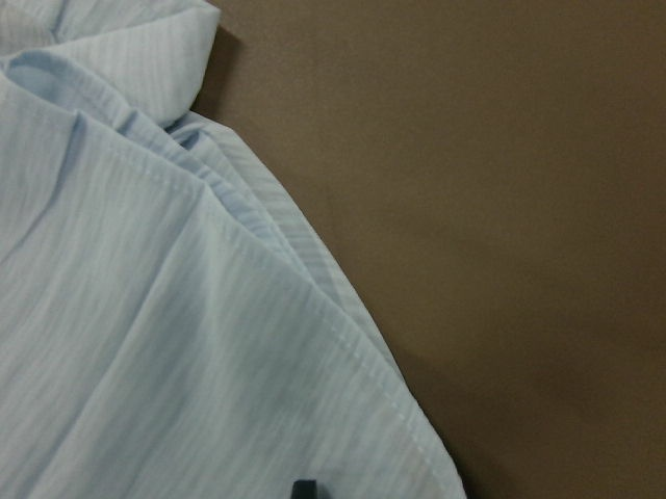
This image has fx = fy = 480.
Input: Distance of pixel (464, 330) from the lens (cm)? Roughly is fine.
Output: 15 cm
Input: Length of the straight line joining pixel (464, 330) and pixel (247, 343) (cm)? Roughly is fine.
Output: 7 cm
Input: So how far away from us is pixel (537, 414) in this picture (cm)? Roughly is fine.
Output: 14 cm
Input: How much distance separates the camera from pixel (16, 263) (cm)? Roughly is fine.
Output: 17 cm
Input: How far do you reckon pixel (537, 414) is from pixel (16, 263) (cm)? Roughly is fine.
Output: 18 cm
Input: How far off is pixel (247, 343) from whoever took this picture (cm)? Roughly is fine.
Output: 15 cm
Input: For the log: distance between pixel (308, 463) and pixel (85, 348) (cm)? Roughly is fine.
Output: 8 cm
